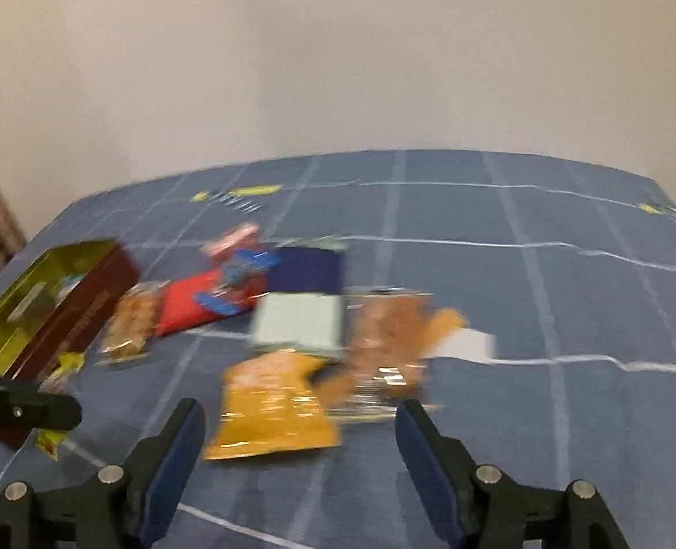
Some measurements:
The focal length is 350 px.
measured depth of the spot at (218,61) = 45.5 centimetres.
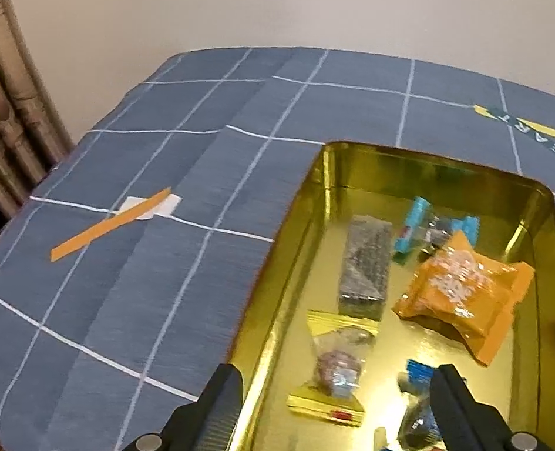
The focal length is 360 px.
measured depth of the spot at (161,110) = 44.4 centimetres.
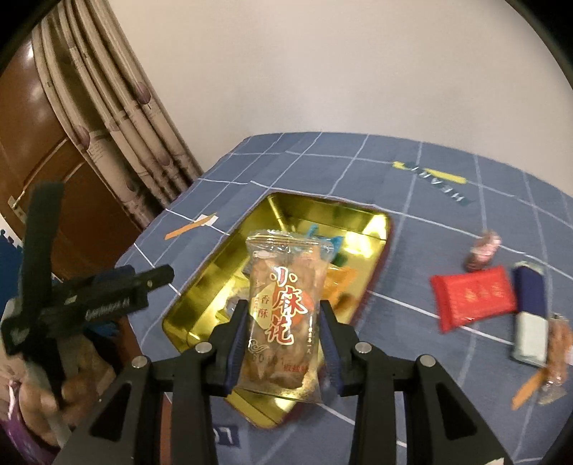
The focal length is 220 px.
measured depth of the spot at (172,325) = 22.6 centimetres.
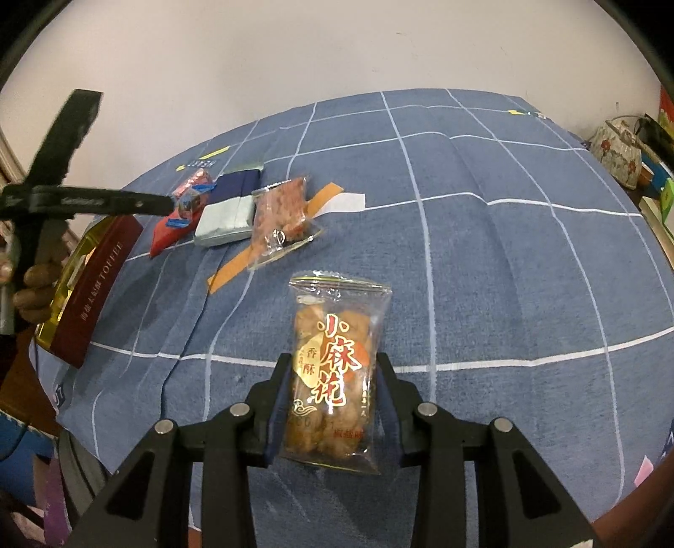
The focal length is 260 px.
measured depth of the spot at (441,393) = 10.8 centimetres.
